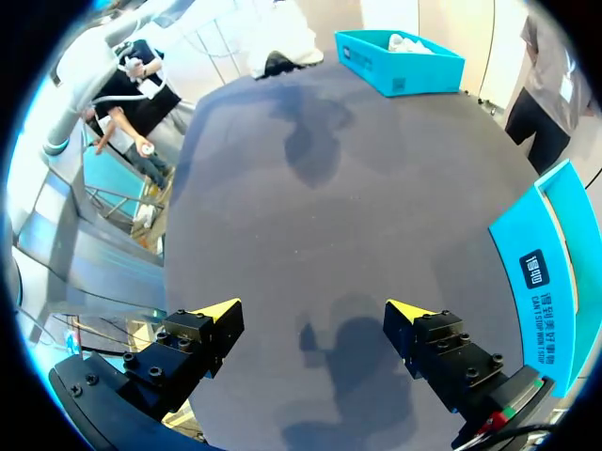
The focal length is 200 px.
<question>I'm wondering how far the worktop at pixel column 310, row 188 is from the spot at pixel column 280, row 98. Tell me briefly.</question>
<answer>The distance is about 37.8 cm.</answer>
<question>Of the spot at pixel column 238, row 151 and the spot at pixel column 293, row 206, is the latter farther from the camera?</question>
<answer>Nope.</answer>
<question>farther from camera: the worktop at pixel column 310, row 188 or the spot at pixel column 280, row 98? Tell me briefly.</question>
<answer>The spot at pixel column 280, row 98 is deeper.</answer>
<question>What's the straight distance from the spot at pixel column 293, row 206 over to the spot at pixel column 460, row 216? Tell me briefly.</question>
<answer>Straight line: 29.5 cm.</answer>
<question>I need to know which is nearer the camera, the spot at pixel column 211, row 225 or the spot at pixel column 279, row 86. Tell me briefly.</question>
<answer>The spot at pixel column 211, row 225 sits closer.</answer>
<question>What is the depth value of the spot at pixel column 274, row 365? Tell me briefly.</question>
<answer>The depth is 24.5 cm.</answer>
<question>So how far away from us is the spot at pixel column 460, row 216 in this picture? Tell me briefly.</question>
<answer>I'd say 27.1 cm.</answer>
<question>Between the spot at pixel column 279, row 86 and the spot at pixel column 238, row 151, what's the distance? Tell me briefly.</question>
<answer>Just about 32.8 cm.</answer>
